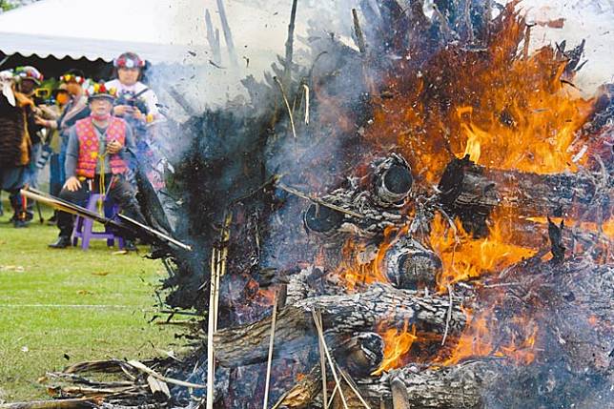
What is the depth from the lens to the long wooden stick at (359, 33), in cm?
826.6
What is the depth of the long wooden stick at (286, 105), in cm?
806.2
